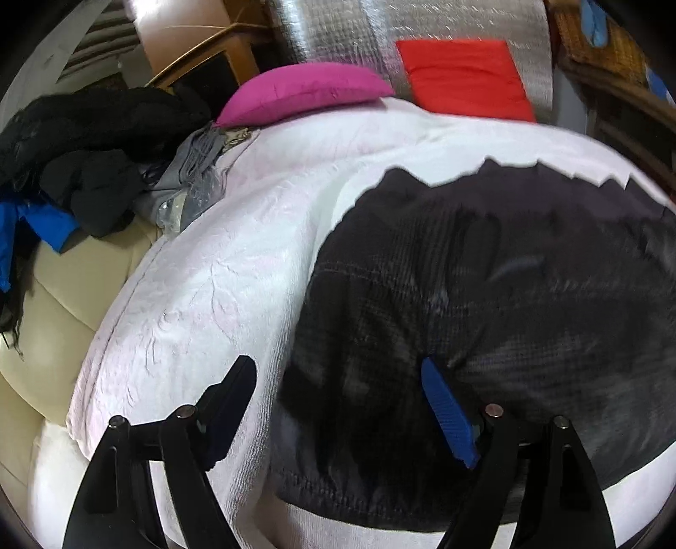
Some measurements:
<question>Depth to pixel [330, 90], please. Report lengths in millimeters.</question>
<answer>about 406 mm</answer>
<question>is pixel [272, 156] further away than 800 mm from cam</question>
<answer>no</answer>
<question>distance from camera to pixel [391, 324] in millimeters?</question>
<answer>about 122 mm</answer>
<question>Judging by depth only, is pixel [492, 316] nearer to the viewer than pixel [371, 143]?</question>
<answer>yes</answer>
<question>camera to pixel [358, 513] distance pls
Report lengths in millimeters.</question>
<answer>about 81 mm</answer>
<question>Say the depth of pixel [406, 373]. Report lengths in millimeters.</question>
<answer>about 108 mm</answer>
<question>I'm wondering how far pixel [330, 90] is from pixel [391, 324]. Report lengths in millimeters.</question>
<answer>about 502 mm</answer>
